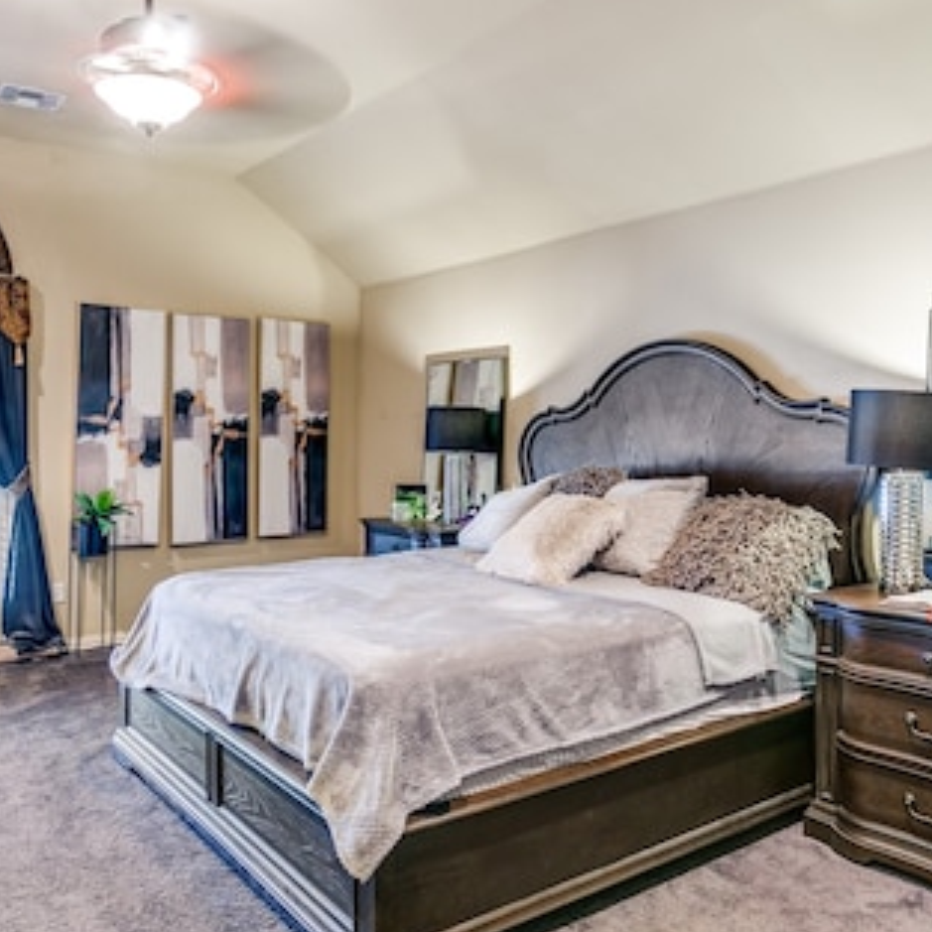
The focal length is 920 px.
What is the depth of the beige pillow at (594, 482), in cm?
450.8
